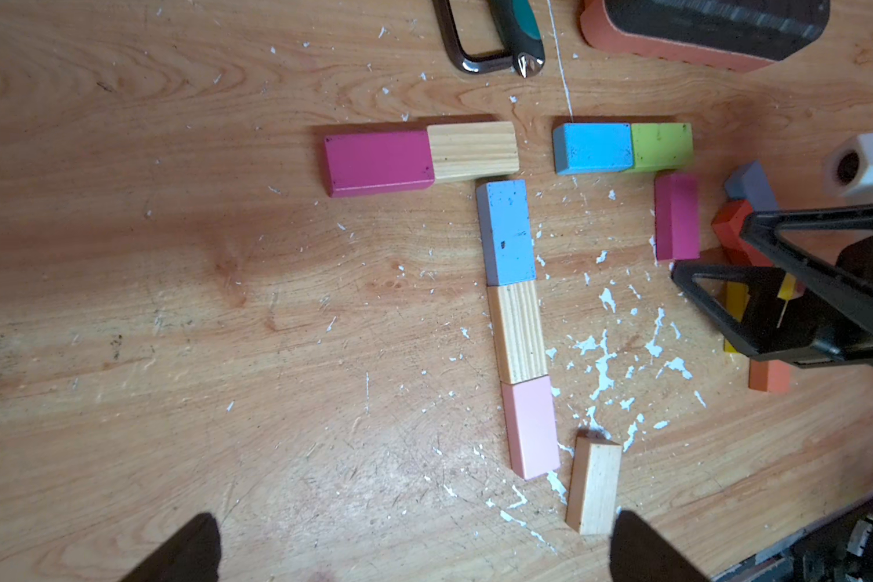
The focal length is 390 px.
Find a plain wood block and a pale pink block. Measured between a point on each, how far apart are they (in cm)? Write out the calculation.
Plain wood block: pixel (515, 304), depth ~ 24.8 cm
Pale pink block: pixel (526, 399), depth ~ 25.2 cm
Gap across the image ~ 5.8 cm
Depth gap = 25.2 - 24.8 = 0.4 cm
Total distance = sqrt(gap across the image**2 + depth gap**2) = sqrt(5.8**2 + 0.4**2) = 5.8 cm
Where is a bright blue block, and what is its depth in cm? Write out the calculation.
Location: (503, 198)
Opposite edges: (482, 235), (530, 229)
Size in the image = sqrt((530 - 482)**2 + (235 - 229)**2) = 48 px
Physical size ~ 3.1 cm
Depth = focal length * physical size / size in the image = 390 * 3.1 / 48 = 25.2 cm
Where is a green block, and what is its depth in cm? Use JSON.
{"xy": [661, 142], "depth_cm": 28.7}
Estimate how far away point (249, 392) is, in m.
0.210
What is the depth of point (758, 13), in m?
0.258
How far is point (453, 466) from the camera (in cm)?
25.1
